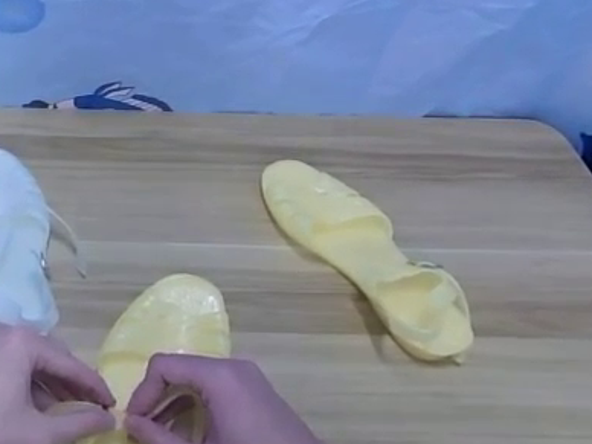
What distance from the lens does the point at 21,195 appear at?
0.602 metres

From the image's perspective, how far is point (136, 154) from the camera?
2.300 ft

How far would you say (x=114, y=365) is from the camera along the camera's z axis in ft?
1.792

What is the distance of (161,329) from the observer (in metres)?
0.576

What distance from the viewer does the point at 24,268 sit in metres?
0.549

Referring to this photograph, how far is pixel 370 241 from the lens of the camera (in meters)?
0.688

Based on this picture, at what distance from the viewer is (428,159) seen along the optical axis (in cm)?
79.9

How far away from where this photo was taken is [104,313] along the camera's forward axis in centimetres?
58.3

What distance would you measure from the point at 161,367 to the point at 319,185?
0.295m

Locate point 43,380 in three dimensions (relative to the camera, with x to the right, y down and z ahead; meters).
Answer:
(-0.175, 0.130, 0.509)

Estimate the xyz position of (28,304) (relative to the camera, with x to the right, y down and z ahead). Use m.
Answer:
(-0.192, 0.073, 0.519)

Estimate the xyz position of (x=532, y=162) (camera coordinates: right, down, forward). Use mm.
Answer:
(225, -73, 837)

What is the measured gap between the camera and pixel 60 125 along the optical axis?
2.303 feet
